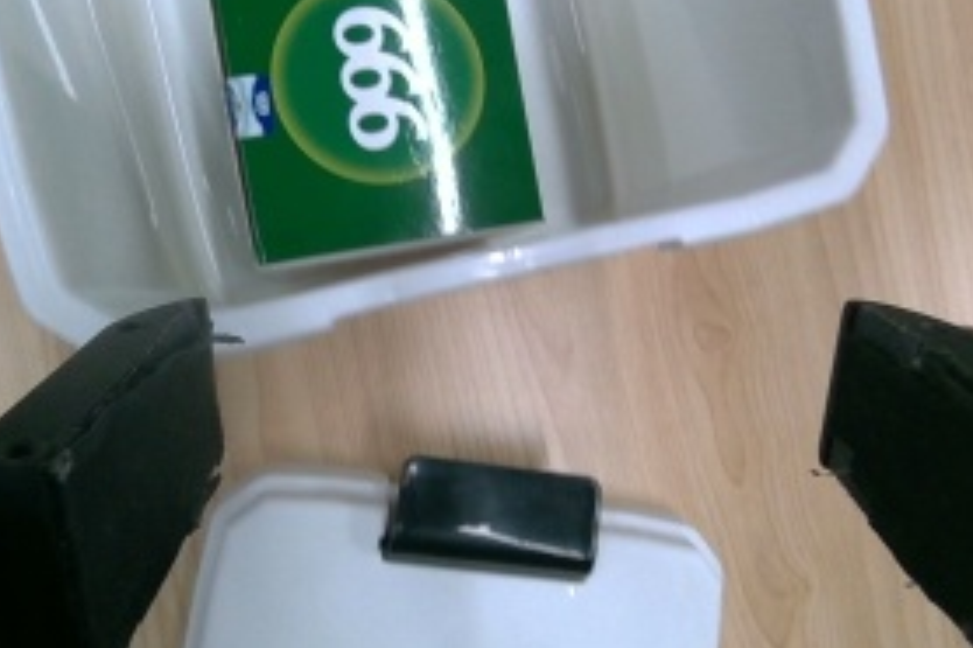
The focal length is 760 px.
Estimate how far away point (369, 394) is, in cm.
27.0
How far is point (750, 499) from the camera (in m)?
0.292
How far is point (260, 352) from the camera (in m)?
0.265
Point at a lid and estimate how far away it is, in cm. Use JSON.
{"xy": [334, 632], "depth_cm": 23.9}
